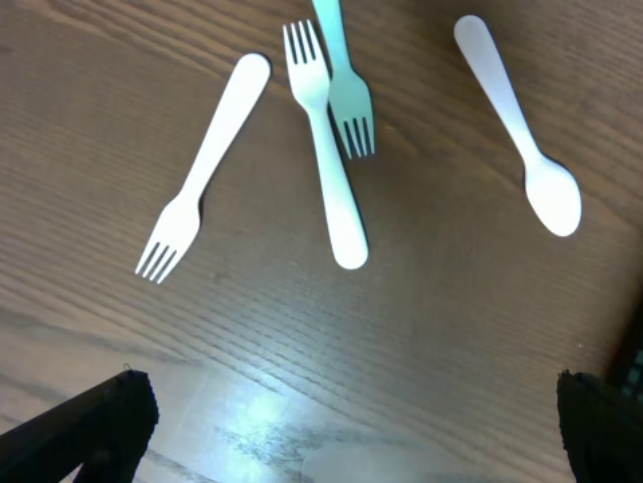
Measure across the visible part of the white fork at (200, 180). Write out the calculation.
Real size ≈ 16.3 cm
Edge pixels: (151, 279), (262, 57)
Size in the image = √((262 - 151)² + (279 - 57)²) = 248 px
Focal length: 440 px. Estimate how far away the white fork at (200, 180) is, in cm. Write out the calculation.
Depth = focal length · real size / size in the image = 440 · 16.3 / 248 = 28.9 cm
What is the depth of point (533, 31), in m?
0.29
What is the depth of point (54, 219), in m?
0.28
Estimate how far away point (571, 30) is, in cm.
29.2
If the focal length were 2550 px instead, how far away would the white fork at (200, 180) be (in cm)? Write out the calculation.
Depth = focal length · real size / size in the image = 2550 · 16.3 / 248 = 167.6 cm
